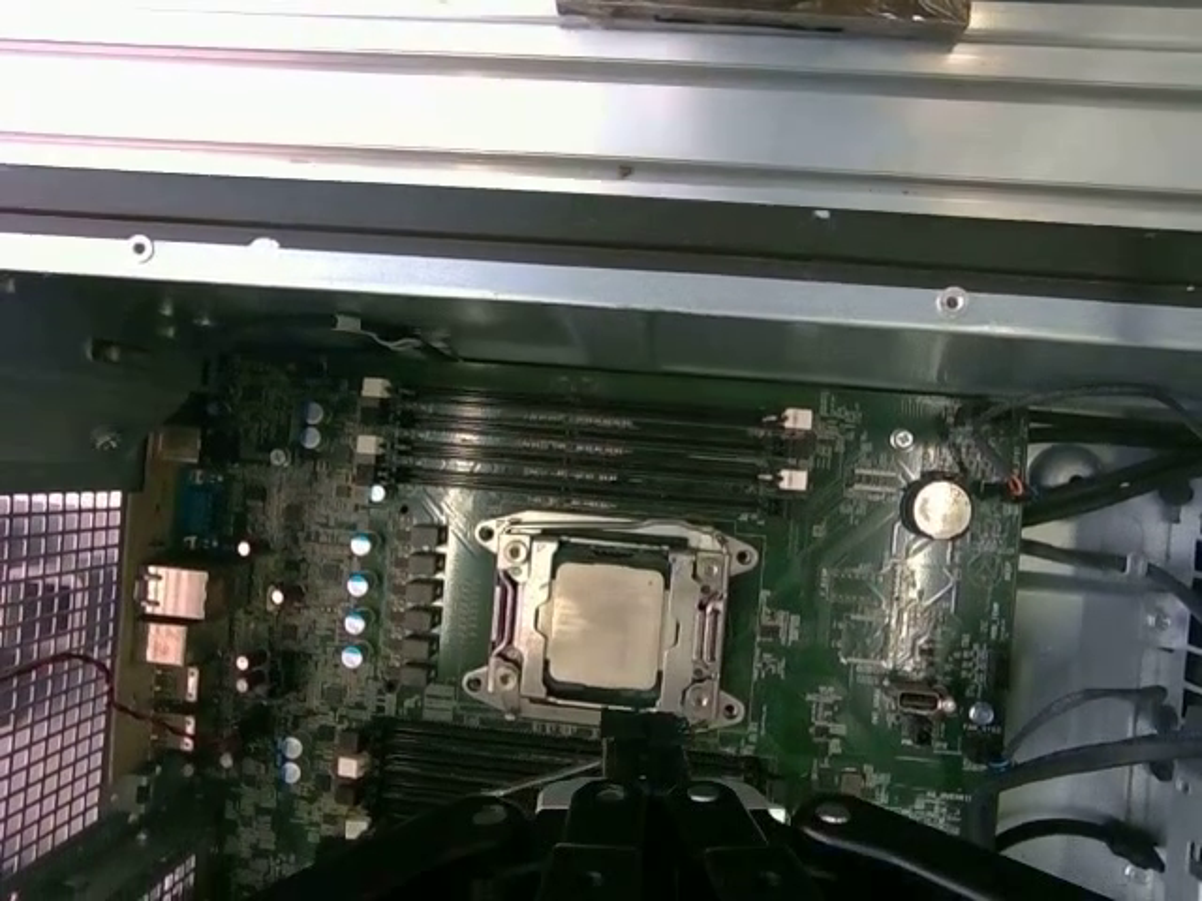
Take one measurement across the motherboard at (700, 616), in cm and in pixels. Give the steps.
Actual span ≈ 30.2 cm
Edge pixels: (158, 629), (1011, 610)
Apparent span = √((1011 − 158)² + (629 − 610)²) = 853 px
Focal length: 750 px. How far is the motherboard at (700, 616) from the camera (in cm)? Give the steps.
Depth = focal length × actual span ÷ apparent span = 750 × 30.2 ÷ 853 = 26.6 cm
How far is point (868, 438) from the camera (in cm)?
26.8
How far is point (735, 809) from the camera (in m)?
0.111
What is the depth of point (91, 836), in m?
0.246
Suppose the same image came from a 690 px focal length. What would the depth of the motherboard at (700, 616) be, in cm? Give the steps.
Depth = focal length × actual span ÷ apparent span = 690 × 30.2 ÷ 853 = 24.4 cm
